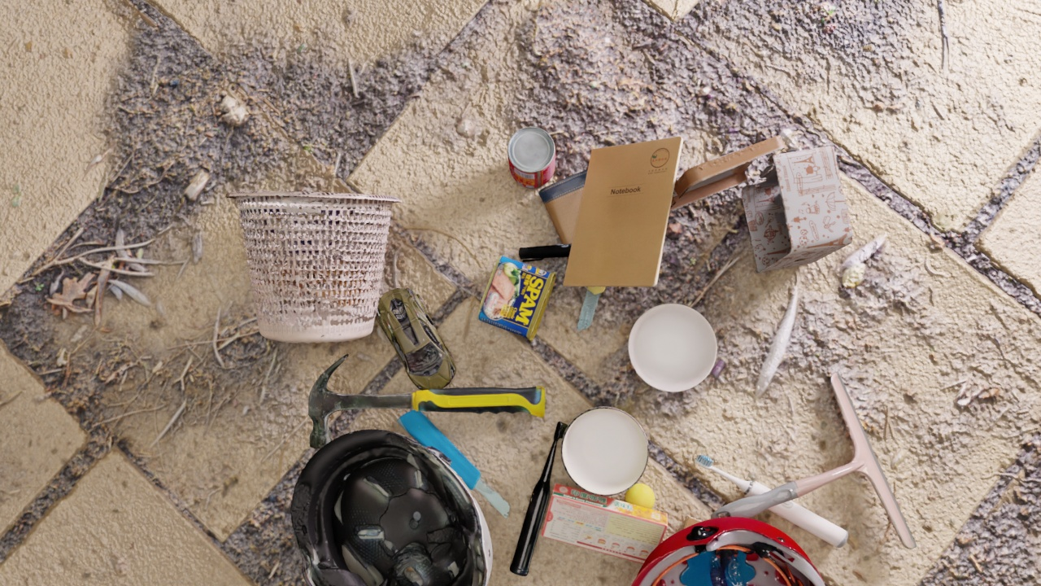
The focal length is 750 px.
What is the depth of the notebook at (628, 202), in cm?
99.9
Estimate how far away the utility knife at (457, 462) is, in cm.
104.3
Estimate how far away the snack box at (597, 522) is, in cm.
100.3
